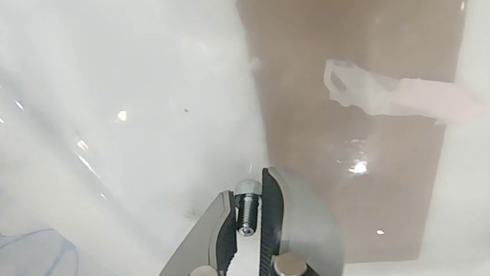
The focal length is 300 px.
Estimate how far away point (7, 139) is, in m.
0.117
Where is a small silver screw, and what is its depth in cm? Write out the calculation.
Location: (248, 190)
Edges: (248, 179), (248, 236)
Span in pixels = 236 − 179 = 57 px
Actual span ≈ 2.3 cm
Distance from the camera = focal length × actual span / span in pixels = 300 × 2.3 / 57 = 12.1 cm
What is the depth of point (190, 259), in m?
0.093
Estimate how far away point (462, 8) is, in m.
0.081
